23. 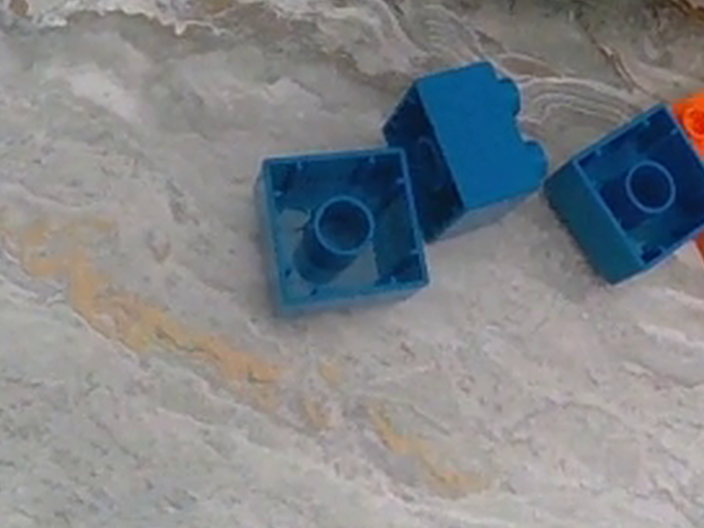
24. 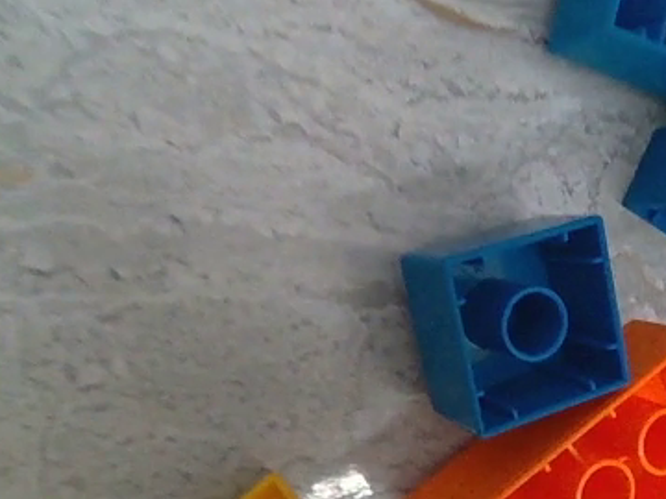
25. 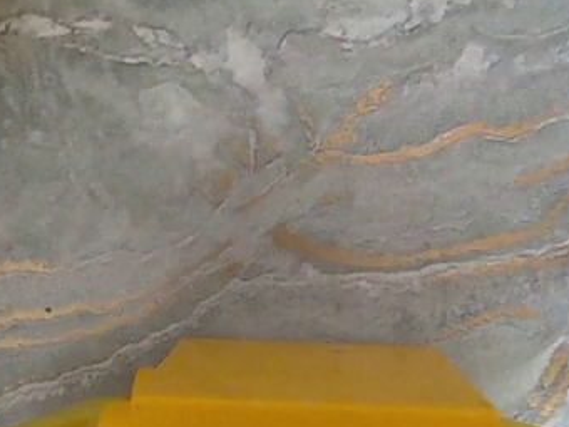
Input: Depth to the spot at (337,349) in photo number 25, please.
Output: Approximately 9.7cm.
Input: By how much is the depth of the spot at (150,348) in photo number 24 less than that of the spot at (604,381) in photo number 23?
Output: 12.0cm.
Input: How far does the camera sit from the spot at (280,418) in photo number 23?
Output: Approximately 23.0cm.
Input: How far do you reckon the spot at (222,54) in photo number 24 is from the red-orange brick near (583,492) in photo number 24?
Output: Approximately 10.5cm.
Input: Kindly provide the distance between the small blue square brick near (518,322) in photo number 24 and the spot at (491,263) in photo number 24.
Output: Approximately 1.3cm.
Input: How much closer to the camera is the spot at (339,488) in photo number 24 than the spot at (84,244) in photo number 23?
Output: 9.2cm.
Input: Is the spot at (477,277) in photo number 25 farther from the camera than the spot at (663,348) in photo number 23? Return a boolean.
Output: False
